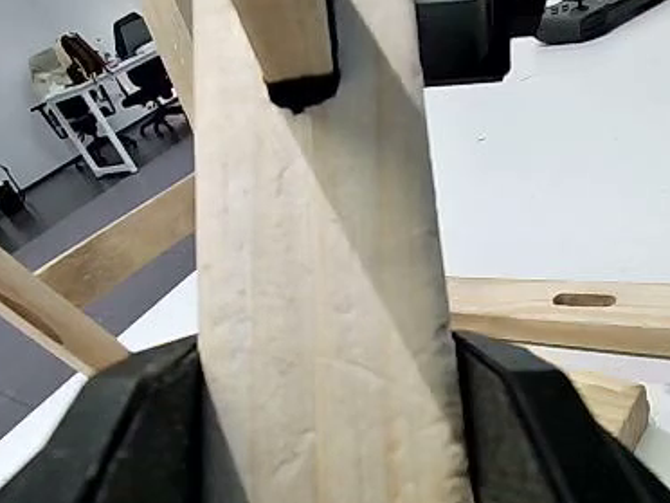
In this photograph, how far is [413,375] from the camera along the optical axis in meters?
0.081

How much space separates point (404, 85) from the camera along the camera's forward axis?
0.321 ft

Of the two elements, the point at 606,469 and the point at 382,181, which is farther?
the point at 382,181

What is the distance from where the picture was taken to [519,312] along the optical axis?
322mm

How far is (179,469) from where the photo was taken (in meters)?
0.073

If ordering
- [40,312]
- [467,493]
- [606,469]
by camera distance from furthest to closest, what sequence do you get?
[40,312], [467,493], [606,469]

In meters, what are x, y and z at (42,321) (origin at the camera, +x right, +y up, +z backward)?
(-0.144, -0.036, -0.277)

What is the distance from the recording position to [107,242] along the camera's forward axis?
329 mm

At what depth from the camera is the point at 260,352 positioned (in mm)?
85

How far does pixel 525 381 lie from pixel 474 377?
0.034ft

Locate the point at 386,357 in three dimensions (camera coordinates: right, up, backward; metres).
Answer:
(0.008, -0.016, -0.082)

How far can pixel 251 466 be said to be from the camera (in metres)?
0.079

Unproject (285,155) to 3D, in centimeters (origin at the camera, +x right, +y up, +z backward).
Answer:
(-0.8, 1.6, -9.6)

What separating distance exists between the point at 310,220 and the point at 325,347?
0.070 feet

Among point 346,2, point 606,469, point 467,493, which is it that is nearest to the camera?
point 606,469

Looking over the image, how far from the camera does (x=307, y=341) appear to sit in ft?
0.278

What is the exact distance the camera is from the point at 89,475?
0.189ft

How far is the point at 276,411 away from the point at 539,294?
28.5cm

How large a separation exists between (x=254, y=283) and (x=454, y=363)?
0.034 meters

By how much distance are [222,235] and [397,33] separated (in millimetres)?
46

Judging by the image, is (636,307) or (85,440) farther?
(636,307)

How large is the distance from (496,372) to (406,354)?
1.5 cm
